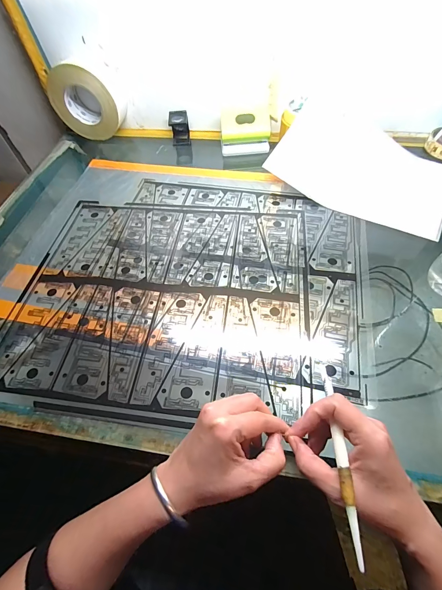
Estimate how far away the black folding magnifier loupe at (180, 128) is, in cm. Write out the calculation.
Opposite edges: (176, 110), (181, 146)
Physical size: about 7.9 cm
Apparent size = sqrt((181 - 176)^2 + (146 - 110)^2) = 36 px
Focal length: about 280 px
Distance = focal length * physical size / apparent size = 280 * 7.9 / 36 = 61.4 cm
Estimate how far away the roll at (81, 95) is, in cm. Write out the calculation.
Opposite edges: (48, 100), (126, 100)
Physical size: about 16.4 cm
Apparent size = 126 - 48 = 78 px
Distance = focal length * physical size / apparent size = 280 * 16.4 / 78 = 58.9 cm
